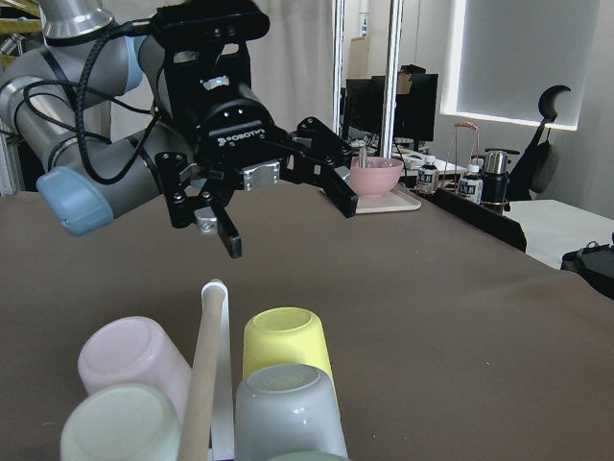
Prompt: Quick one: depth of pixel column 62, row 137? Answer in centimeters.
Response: It's about 44.2 centimeters away.

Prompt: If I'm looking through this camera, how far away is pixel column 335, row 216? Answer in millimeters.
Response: Estimated at 1129 millimeters.

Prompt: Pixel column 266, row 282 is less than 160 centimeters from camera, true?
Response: yes

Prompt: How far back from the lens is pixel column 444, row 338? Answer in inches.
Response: Its depth is about 23.6 inches.

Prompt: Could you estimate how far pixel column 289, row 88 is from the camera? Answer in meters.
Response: 1.946 meters from the camera.

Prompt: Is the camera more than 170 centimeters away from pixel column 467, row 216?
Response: no

